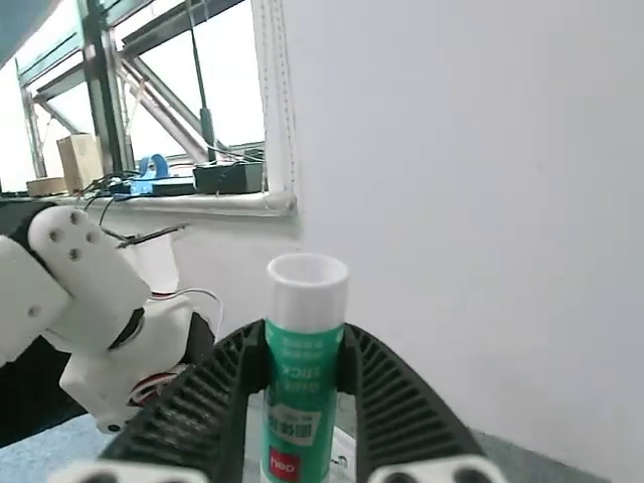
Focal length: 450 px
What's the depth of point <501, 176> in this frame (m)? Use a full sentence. The camera is separated from point <501, 176> by 0.440 metres.
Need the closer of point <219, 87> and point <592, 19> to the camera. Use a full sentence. Of point <219, 87> and point <592, 19>, nearest the camera position is point <592, 19>.
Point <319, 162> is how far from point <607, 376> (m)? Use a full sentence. Measured point to point, point <607, 376> and point <319, 162> are 0.396 metres apart.
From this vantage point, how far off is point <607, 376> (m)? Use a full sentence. Looking through the camera, point <607, 376> is about 0.414 metres away.
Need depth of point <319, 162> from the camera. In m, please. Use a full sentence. From the lens, point <319, 162> is about 0.598 metres away.
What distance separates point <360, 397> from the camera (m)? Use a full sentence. The range from the camera to point <360, 397> is 0.098 metres.
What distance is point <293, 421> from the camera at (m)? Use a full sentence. The z-distance from the camera to point <293, 421> is 0.122 metres.
